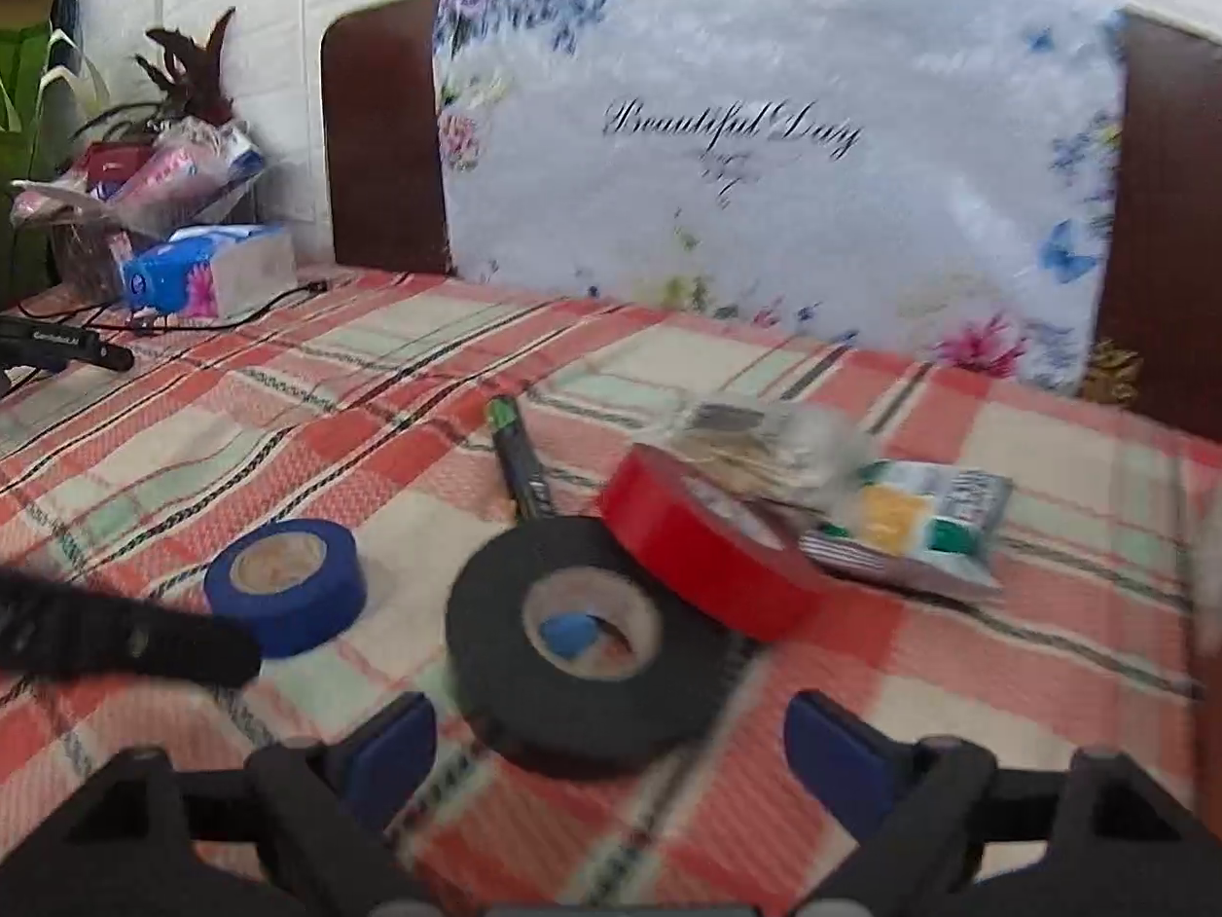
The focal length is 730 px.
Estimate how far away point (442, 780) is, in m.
0.171
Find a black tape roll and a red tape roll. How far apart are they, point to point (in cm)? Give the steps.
Black tape roll: at (533, 698), depth ≈ 16.8 cm
Red tape roll: at (700, 539), depth ≈ 18.0 cm
Gap across the image ≈ 5.5 cm
Depth gap = 18.0 - 16.8 = 1.2 cm
Straight-line distance = sqrt(gap across the image^2 + depth gap^2) = sqrt(5.5^2 + 1.2^2) = 5.6 cm
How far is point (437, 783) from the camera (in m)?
0.170
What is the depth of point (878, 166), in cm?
35.7
